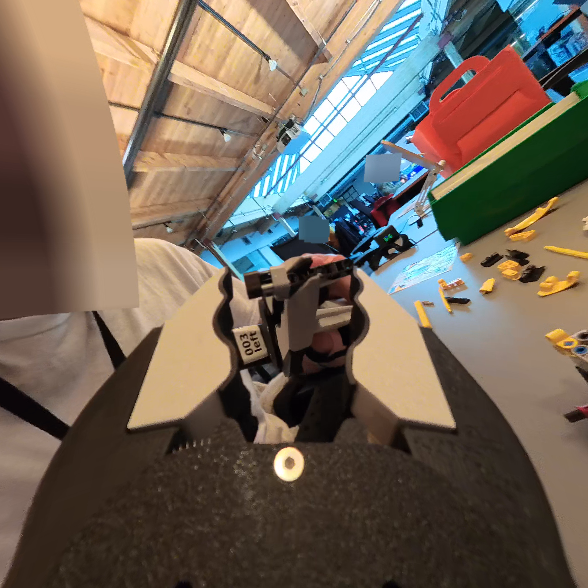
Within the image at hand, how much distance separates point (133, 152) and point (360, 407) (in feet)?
12.05

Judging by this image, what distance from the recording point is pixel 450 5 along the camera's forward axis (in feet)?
15.35

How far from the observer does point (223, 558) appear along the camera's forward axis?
3.9cm

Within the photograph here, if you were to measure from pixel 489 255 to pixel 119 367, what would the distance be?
46.3 centimetres

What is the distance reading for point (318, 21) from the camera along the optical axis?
3657mm

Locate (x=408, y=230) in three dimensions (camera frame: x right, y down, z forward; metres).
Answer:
(0.425, -0.236, 0.913)

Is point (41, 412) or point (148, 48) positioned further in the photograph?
point (148, 48)

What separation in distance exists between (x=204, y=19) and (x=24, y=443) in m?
3.96

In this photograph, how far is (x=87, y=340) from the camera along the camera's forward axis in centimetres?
26.9

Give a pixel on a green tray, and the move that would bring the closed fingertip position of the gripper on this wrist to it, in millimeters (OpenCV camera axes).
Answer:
[509,178], offset (339, -166, 235)

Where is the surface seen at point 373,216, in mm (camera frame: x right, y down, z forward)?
(1012, -977, 3130)

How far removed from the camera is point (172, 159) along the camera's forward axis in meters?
3.76

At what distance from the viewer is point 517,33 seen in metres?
4.42

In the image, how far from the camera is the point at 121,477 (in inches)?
2.01

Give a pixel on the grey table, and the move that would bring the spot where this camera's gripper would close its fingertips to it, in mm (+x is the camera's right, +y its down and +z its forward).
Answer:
(477, 334), offset (192, 57, 105)

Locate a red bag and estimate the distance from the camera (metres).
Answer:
(483, 95), 0.760 metres

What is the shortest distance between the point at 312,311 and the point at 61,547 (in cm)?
11.8

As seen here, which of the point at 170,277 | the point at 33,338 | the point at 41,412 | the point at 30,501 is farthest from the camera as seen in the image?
the point at 170,277

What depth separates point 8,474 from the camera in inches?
7.31

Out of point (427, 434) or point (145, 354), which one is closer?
point (427, 434)
